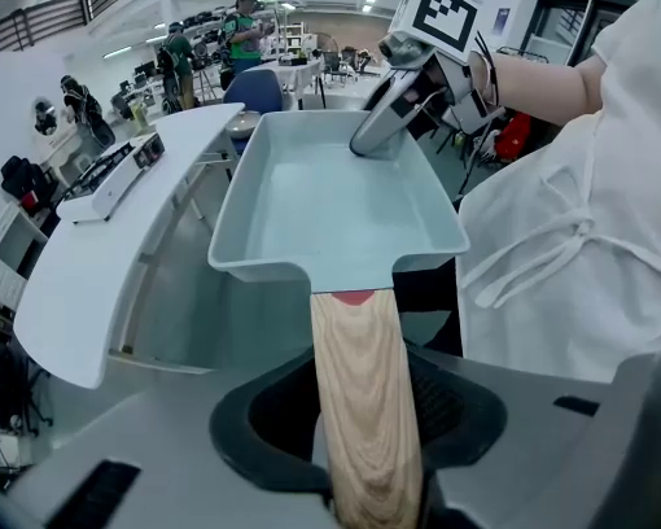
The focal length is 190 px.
point <281, 106> → the pan near <329, 193> length ... 155.4 centimetres.
lens-to-point <279, 266> distance ... 10.6 centimetres.
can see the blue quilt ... No.
point <215, 99> ↔ point <325, 385> distance ... 483.3 centimetres.
